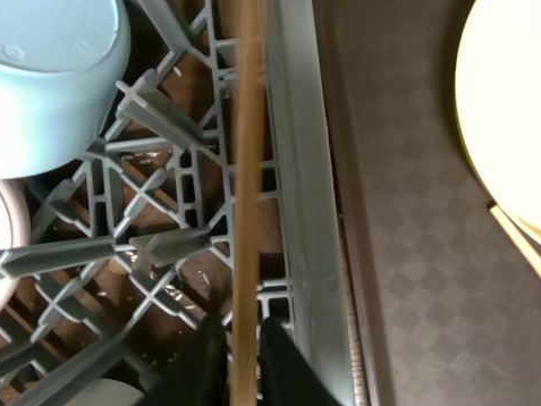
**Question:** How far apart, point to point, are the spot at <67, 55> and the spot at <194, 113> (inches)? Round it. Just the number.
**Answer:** 3

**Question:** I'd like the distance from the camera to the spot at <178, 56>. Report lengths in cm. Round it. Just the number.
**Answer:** 19

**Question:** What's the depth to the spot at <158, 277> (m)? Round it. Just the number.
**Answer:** 0.19

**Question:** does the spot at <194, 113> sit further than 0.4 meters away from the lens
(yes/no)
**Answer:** no

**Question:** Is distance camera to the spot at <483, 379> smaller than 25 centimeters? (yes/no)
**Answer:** yes

